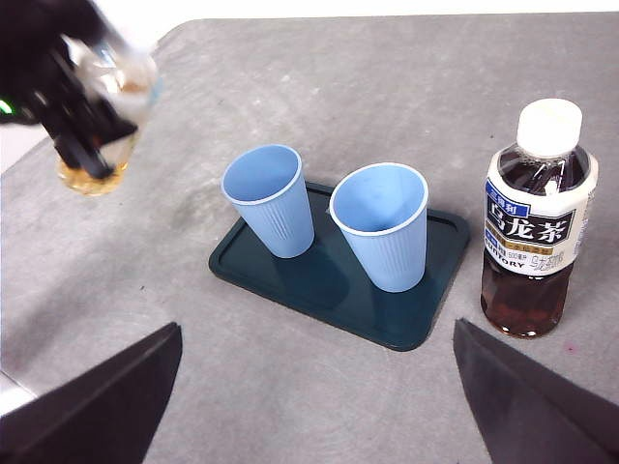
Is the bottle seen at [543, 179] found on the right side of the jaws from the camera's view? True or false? true
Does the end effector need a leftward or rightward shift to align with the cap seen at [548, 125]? right
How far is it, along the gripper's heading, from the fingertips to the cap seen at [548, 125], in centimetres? 13.5 centimetres
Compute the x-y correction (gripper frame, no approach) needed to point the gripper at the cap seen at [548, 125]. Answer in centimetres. right 12.3 centimetres and up 4.0 centimetres
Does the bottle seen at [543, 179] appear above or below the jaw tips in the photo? above
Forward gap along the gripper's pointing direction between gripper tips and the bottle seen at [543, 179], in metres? 0.139 metres
